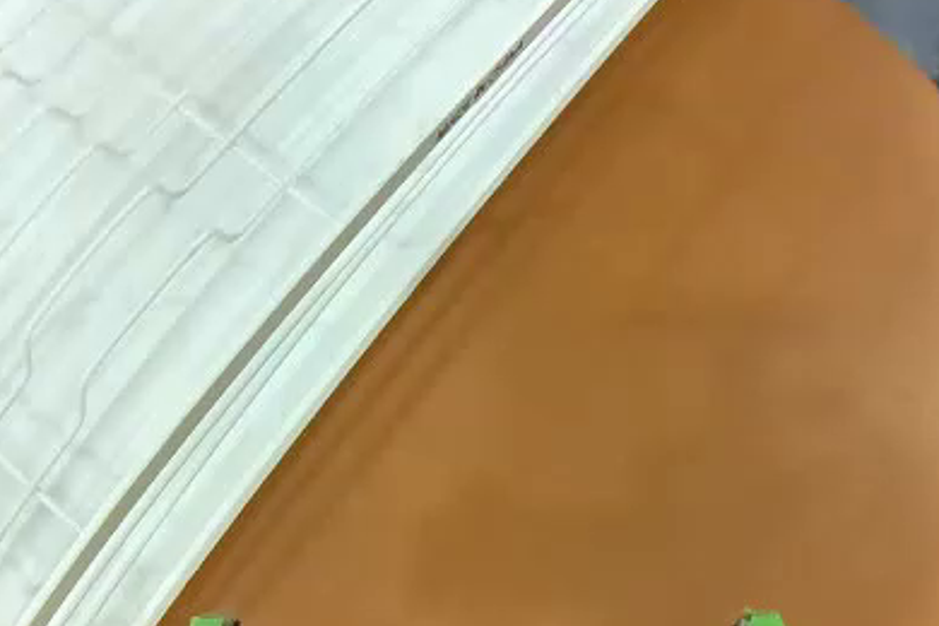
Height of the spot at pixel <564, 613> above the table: 0.0in
